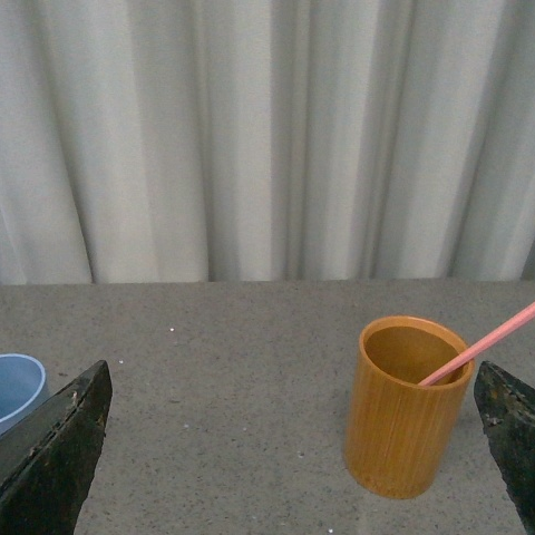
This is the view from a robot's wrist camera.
<question>Any idea how wide the round orange-brown wooden holder is? Roughly is fine. Answer in a sentence.</question>
<answer>The breadth of the round orange-brown wooden holder is about 8 cm.</answer>
<question>What's the biggest dimension of the round orange-brown wooden holder? Roughly is fine. Answer in a sentence.</question>
<answer>Measured along its longest side, the round orange-brown wooden holder is about 15 cm.</answer>
<question>How far away does the round orange-brown wooden holder sit from the point where this was shot? Roughly is fine. Answer in a sentence.</question>
<answer>The estimated depth of the round orange-brown wooden holder from the camera is 33 cm.</answer>
<question>what depth is the thin pink plastic chopstick at
Roughly is fine. Answer in a sentence.</question>
<answer>From the lens, the thin pink plastic chopstick is about 30 cm away.</answer>
